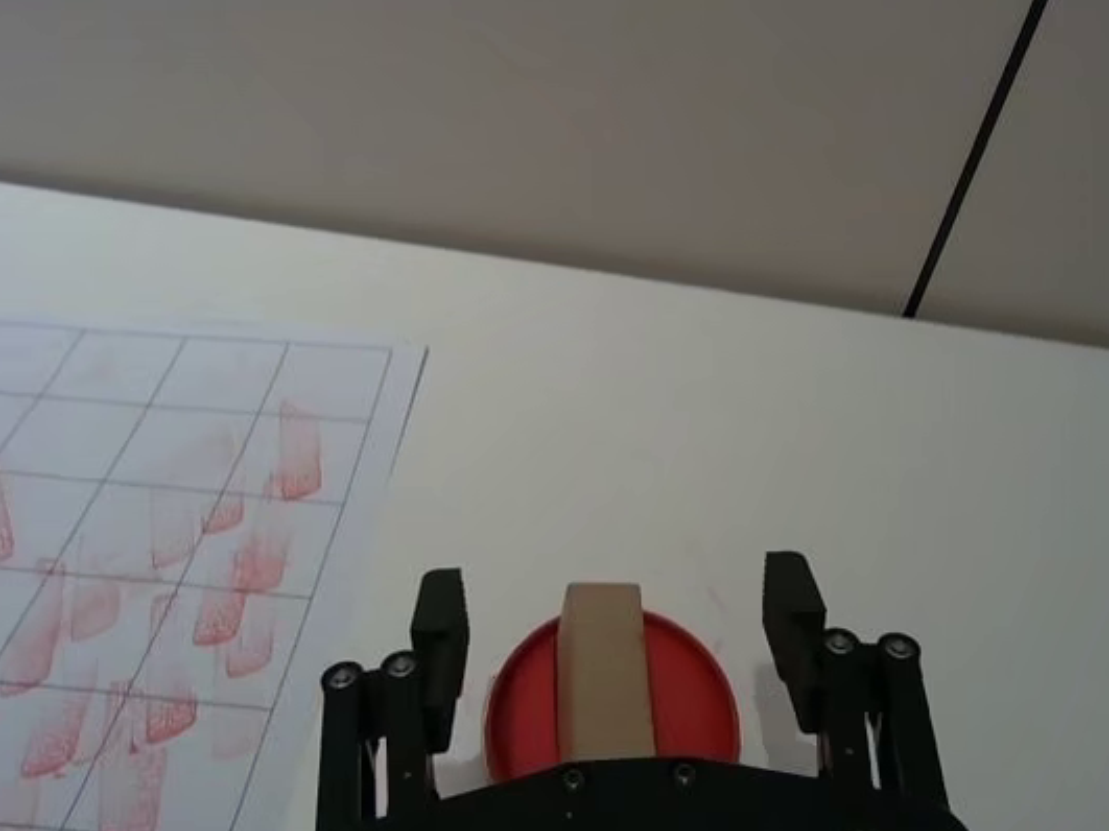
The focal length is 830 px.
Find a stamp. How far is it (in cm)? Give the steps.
Location: (600, 667)
Endpoints: (559, 673), (647, 668)
Apparent size = √((647 - 559)² + (673 - 668)²) = 88 px
True size ≈ 2.0 cm
Depth = focal length · true size / apparent size = 830 · 2.0 / 88 = 18.9 cm
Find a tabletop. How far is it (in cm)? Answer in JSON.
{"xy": [930, 464], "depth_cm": 27.6}
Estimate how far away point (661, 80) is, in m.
0.27
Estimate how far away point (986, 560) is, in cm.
25.5
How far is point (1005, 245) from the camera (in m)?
0.29
